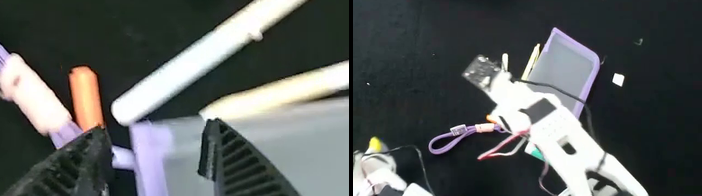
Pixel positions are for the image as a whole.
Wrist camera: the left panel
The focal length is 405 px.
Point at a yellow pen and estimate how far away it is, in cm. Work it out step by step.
Position in the image: (328, 82)
Edge pixels: (316, 69), (324, 97)
Size in pixels = sqrt((324 - 316)**2 + (97 - 69)**2) = 29 px
Real size ~ 1.4 cm
Depth = focal length * real size / size in pixels = 405 * 1.4 / 29 = 19.6 cm
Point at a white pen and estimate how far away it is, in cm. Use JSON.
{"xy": [230, 40], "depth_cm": 20.4}
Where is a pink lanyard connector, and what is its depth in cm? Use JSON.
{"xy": [32, 93], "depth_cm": 18.4}
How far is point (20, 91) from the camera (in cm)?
18.4
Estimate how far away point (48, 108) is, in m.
0.184
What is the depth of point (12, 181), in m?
0.193
